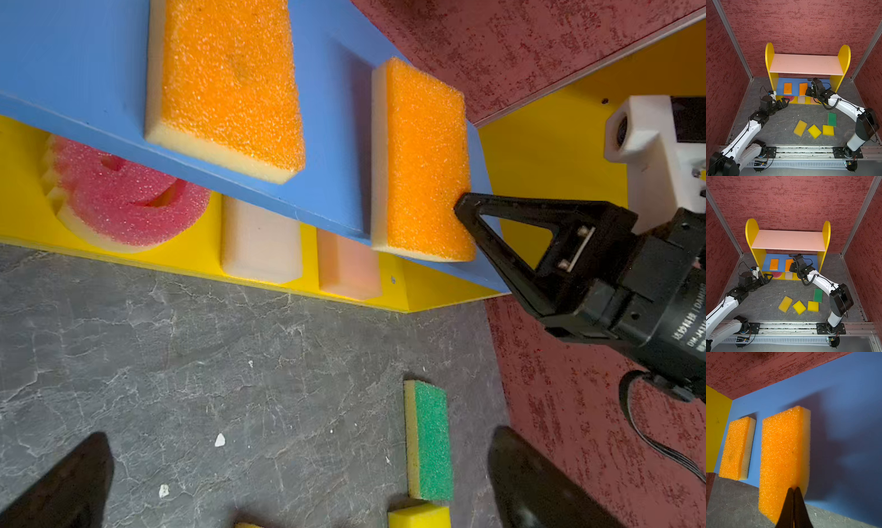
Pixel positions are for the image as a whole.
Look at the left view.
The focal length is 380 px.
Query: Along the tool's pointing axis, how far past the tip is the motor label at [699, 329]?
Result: ~3.1 inches
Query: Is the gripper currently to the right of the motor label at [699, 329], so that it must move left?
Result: No
